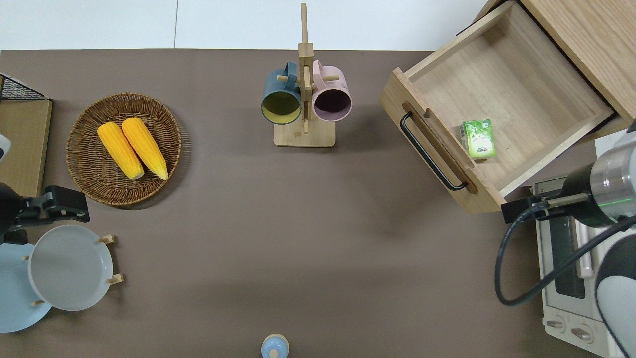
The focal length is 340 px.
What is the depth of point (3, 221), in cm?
38.3
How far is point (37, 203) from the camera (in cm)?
42.1
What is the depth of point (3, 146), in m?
0.354
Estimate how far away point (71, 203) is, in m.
0.447
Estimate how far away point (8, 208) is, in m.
0.387
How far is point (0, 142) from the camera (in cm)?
35.0
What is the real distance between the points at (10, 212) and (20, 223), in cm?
4.0
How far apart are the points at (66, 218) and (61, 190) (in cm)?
5.3
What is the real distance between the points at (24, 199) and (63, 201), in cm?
3.8
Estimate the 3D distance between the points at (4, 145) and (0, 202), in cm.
6.9
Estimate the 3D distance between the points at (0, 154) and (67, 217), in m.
0.136
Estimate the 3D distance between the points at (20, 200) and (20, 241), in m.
0.132
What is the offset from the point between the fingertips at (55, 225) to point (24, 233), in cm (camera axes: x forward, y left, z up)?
-0.7, 4.1, -1.1
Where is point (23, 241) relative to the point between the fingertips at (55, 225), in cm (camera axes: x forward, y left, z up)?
-1.5, 3.5, -2.1
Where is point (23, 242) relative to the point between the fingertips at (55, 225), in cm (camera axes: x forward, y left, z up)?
-1.6, 3.4, -2.2
